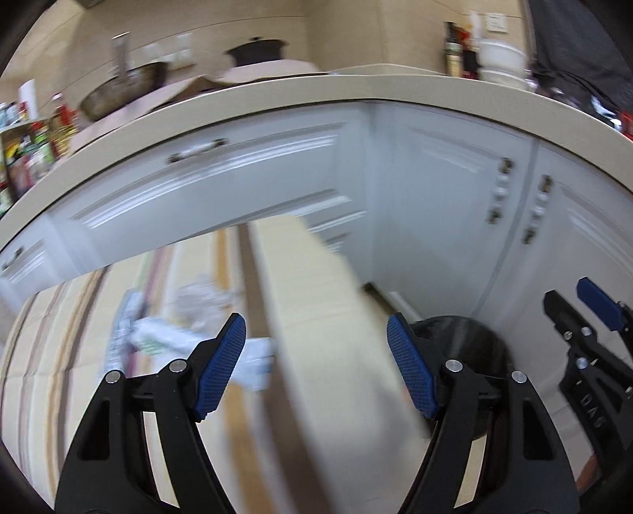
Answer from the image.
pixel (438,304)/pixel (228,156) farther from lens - Pixel (438,304).
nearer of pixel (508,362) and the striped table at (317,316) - The striped table at (317,316).
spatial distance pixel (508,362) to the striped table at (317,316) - 0.427 m.
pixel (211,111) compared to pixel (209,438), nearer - Pixel (209,438).
